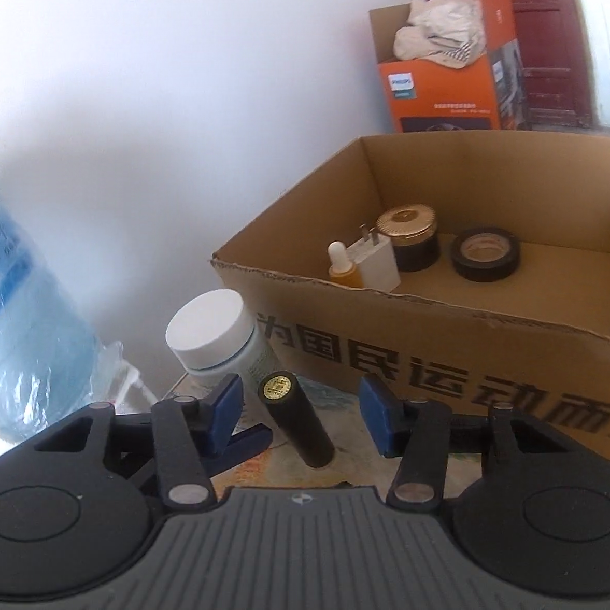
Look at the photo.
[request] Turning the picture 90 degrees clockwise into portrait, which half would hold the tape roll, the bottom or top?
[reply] bottom
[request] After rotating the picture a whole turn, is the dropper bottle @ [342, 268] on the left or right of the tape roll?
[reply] left
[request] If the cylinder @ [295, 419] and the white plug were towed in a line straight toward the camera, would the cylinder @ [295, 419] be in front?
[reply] yes
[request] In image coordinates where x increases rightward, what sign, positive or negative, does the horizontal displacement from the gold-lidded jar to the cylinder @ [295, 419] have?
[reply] negative
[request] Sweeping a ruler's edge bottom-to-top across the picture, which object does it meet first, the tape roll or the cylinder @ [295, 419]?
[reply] the cylinder
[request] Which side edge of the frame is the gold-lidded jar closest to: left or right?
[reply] right
